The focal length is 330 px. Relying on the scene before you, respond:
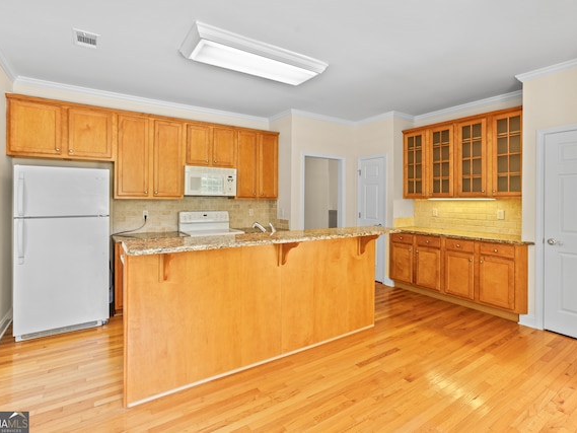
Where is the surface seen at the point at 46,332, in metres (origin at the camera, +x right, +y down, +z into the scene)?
(-2.40, 1.14, 3.25)

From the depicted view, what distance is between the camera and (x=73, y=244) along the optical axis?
10.9ft

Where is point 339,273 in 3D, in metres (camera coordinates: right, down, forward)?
(0.48, 0.54, 3.10)

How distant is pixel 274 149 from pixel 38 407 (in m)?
4.00

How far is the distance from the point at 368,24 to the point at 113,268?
12.3 ft

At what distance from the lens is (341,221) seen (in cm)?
555

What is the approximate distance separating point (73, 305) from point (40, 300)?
287 mm

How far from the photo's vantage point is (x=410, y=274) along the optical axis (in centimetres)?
469

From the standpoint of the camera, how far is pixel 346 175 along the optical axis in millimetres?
5506

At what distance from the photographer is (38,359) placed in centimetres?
275

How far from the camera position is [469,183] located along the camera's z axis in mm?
4289

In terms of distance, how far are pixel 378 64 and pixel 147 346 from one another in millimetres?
3168

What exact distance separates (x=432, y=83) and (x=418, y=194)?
5.38 ft

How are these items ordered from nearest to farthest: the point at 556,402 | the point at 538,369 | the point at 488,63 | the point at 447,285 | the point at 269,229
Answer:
the point at 556,402, the point at 538,369, the point at 488,63, the point at 447,285, the point at 269,229

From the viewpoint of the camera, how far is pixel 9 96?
333 cm

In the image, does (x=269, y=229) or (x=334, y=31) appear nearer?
(x=334, y=31)

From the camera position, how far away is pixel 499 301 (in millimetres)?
3681

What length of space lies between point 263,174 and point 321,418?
358 cm

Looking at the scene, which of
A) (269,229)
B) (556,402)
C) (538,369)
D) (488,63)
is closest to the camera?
(556,402)

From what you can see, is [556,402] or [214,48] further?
[214,48]

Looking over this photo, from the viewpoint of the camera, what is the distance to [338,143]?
5.40 metres

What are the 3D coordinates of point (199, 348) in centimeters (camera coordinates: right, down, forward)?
(-64, 94, 235)

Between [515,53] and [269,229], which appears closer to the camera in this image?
[515,53]
